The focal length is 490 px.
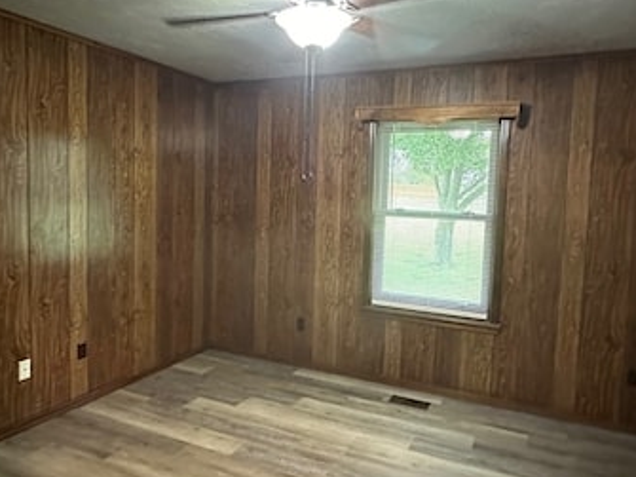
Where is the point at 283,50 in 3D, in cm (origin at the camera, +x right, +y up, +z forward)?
(-21, 120, 311)

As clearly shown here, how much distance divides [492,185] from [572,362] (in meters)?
1.25

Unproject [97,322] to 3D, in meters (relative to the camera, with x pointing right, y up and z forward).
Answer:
(-1.48, -0.56, 3.35)

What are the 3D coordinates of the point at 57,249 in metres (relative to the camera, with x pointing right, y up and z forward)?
(-1.58, -0.07, 3.02)

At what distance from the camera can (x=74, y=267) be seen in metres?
3.14

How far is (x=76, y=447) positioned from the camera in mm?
2734

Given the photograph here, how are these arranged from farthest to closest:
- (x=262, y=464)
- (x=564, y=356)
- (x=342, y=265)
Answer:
(x=342, y=265) → (x=564, y=356) → (x=262, y=464)

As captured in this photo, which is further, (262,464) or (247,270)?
(247,270)

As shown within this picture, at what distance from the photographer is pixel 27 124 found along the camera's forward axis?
2.78m

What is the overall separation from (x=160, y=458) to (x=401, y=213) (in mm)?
2210

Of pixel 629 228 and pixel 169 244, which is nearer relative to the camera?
pixel 629 228

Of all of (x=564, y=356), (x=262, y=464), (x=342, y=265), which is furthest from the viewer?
(x=342, y=265)

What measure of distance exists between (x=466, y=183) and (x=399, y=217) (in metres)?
0.53

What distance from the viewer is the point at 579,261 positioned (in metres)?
3.10

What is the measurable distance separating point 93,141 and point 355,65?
1.82 meters

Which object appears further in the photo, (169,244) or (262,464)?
(169,244)

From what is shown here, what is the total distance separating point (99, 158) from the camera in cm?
323

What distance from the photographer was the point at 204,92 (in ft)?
13.3

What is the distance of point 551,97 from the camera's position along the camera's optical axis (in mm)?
3089

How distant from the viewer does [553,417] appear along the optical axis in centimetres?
319

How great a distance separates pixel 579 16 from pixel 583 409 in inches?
92.3

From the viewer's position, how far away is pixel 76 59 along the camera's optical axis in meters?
3.01

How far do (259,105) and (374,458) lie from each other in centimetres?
274
